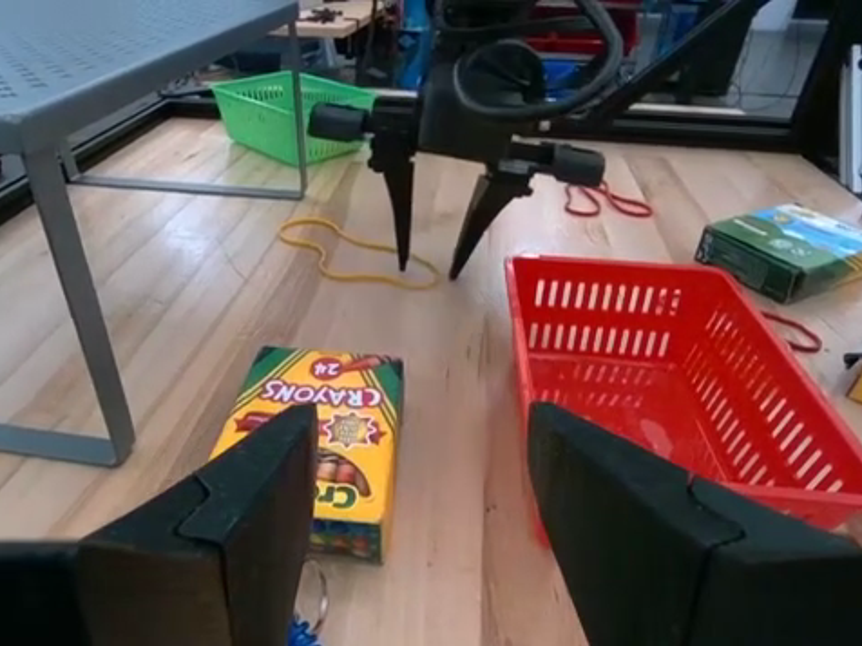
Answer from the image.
Operator: Is the red tray at (651, 351) at a distance of less than 4 inches from the tips of the gripper fingers? (Y/N)
Robot: N
Operator: Verify: TCP axis passes within 2 inches of the yellow-green crayon box at (297, 377). (Y/N)
Robot: N
Operator: gripper to the grey perforated metal stand at (11, 78): go left or go right?
Robot: left
